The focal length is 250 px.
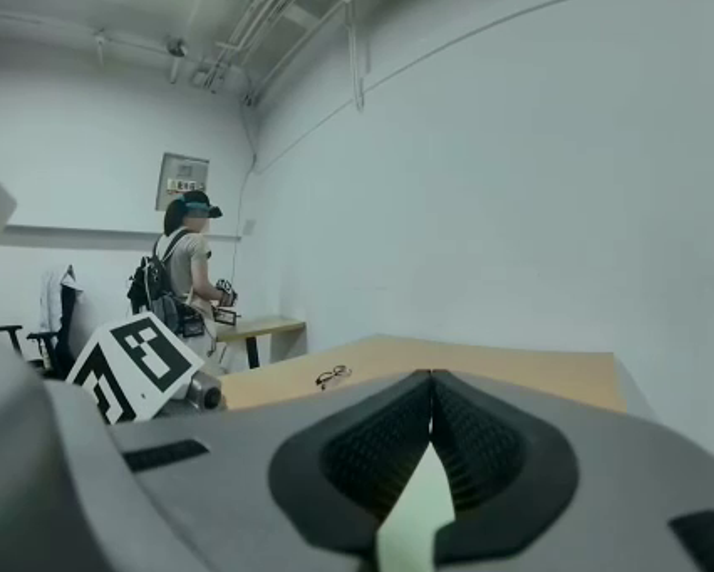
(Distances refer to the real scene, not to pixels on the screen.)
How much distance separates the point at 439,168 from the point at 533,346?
2.652ft

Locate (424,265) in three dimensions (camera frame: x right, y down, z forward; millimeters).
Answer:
(291, -84, 1069)

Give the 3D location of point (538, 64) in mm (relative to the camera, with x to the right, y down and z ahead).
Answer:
(641, -834, 558)

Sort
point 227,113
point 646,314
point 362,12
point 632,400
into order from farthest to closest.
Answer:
point 227,113, point 362,12, point 632,400, point 646,314

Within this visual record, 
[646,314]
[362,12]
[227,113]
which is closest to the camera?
[646,314]

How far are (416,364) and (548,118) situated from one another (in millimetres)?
993

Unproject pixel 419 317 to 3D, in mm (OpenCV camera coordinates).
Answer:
(274, 147, 1115)

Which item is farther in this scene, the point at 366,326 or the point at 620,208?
the point at 366,326

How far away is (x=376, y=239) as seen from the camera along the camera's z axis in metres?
1.278

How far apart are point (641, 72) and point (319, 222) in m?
1.809

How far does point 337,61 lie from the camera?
4.872 ft

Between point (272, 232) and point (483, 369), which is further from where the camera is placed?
point (272, 232)

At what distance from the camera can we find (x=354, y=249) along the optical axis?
4.649 feet

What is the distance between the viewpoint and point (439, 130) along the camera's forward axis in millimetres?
933

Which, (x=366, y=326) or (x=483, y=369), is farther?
(x=366, y=326)

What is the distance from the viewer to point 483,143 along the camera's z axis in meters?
0.794

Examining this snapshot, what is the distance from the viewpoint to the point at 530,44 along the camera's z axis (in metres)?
0.557

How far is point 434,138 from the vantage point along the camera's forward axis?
0.958m

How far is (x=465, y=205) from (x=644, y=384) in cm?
91.9

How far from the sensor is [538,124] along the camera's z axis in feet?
2.032

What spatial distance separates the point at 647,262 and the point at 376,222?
115.9cm

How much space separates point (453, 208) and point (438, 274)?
0.927 feet

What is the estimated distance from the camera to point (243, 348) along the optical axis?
8.314ft
